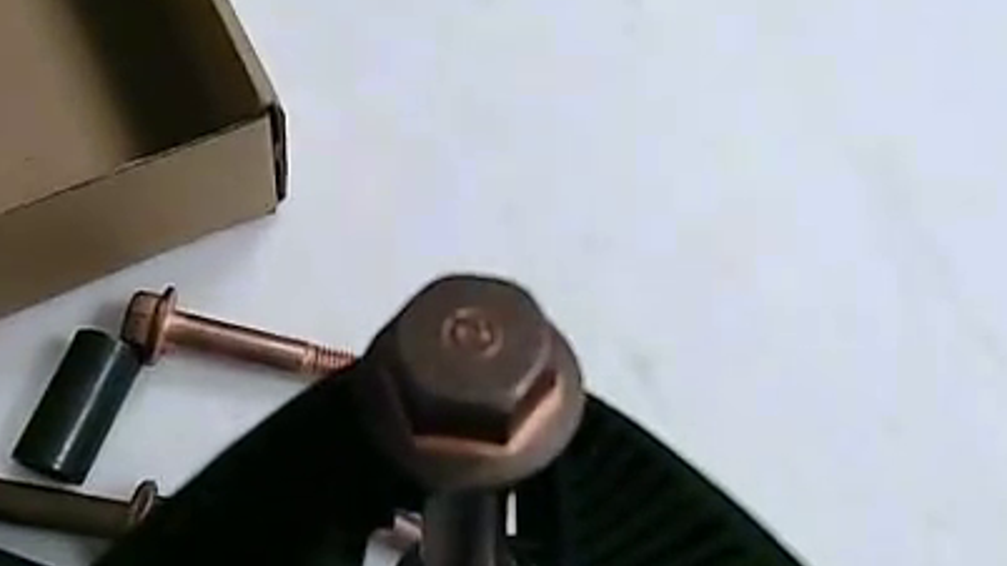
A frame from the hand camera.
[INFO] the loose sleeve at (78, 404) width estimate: 0.7 inches
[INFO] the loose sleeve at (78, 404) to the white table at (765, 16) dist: 9.8 inches
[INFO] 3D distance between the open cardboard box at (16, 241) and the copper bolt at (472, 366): 7.6 inches
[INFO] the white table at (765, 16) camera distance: 15.1 inches
